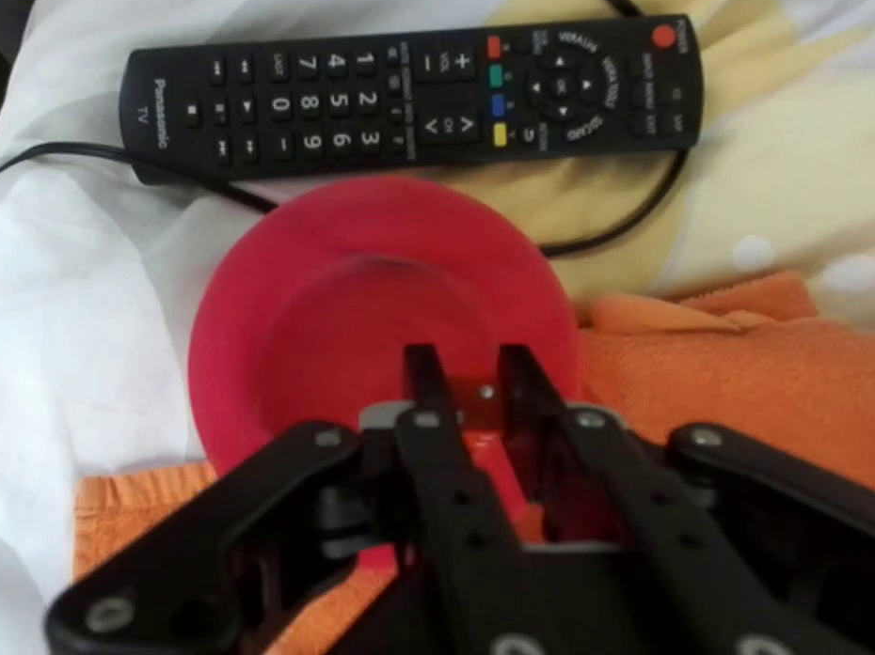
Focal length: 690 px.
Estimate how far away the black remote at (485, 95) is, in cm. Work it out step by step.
Physical size: about 21.4 cm
Edge pixels: (121, 119), (702, 81)
Size in pixels = sqrt((702 - 121)^2 + (119 - 81)^2) = 582 px
Depth = focal length * physical size / size in pixels = 690 * 21.4 / 582 = 25.4 cm
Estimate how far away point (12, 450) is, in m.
0.245
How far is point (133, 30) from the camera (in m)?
0.271
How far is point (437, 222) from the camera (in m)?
0.198
